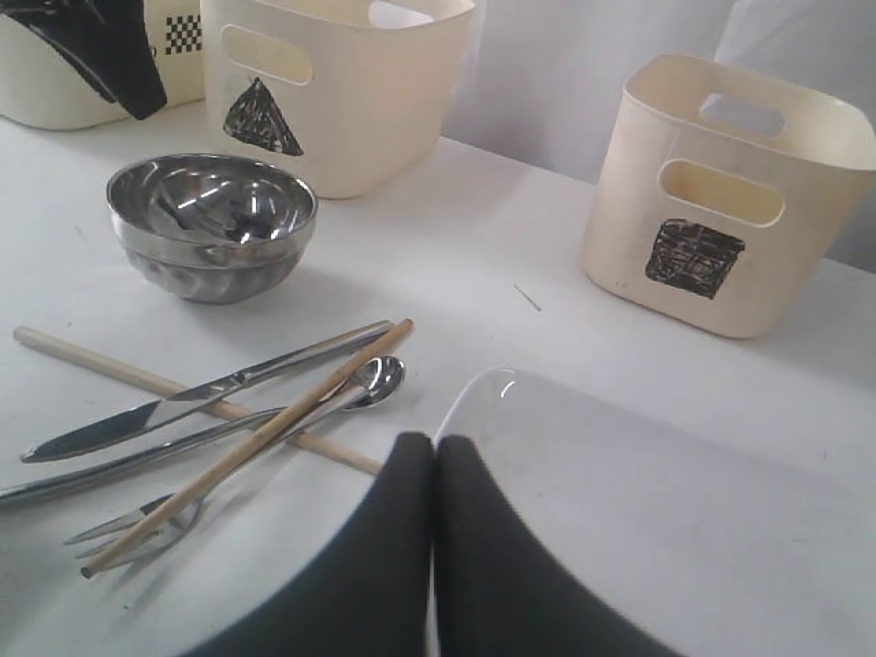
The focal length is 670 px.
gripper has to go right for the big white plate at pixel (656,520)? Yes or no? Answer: Yes
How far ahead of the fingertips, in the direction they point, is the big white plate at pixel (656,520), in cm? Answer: 17.9 cm
